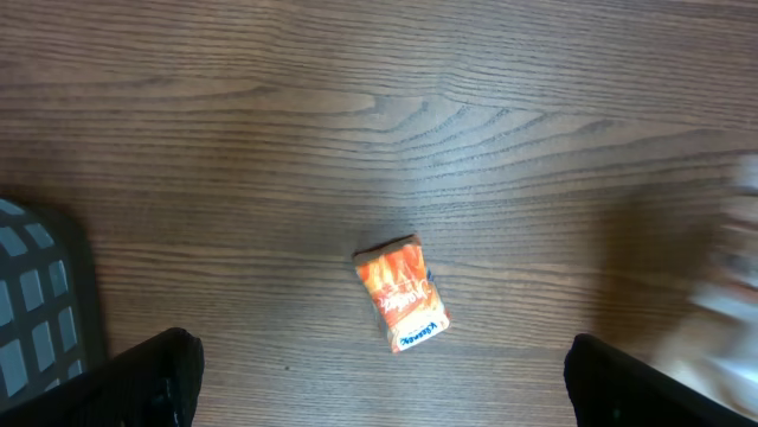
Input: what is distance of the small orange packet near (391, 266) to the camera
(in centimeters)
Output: 27.5 centimeters
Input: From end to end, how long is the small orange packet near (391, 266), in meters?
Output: 0.075 meters
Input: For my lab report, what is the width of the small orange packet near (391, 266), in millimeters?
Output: 44 millimeters
